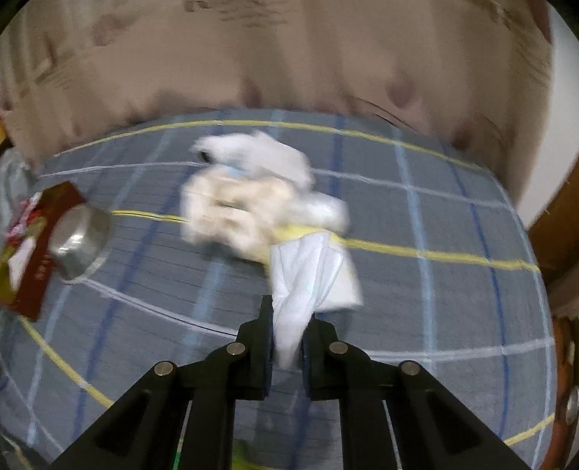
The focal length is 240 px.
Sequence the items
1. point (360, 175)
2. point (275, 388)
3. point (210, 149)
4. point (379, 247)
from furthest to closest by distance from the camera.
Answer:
point (360, 175)
point (210, 149)
point (379, 247)
point (275, 388)

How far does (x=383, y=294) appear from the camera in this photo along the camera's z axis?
20.0cm

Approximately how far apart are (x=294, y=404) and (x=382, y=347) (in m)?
0.086

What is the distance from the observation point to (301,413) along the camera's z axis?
0.139 m

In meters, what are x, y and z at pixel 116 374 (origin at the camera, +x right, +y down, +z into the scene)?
(-0.160, 0.128, 0.145)

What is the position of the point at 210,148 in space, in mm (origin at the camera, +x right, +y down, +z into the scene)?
(-95, -104, 259)

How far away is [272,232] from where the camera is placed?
18.3cm

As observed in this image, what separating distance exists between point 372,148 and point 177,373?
0.372 m

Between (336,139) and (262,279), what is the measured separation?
0.841ft

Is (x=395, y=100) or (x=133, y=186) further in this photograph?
(x=395, y=100)

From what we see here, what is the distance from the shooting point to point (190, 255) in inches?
9.01

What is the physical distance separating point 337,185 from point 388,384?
253 millimetres

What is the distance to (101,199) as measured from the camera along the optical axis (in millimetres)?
294

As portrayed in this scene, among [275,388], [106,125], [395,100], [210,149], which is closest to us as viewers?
[275,388]

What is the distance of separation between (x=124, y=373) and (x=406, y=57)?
55.0cm

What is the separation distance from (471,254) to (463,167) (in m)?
0.205

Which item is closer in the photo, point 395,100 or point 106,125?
point 395,100

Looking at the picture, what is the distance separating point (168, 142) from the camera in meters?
0.368

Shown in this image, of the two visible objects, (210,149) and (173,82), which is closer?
(210,149)

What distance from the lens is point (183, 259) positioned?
0.226 meters

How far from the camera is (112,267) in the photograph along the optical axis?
0.713ft

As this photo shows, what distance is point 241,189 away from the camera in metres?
0.194

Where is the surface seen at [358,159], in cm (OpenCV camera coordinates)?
(10.0, -11.0, 32.1)
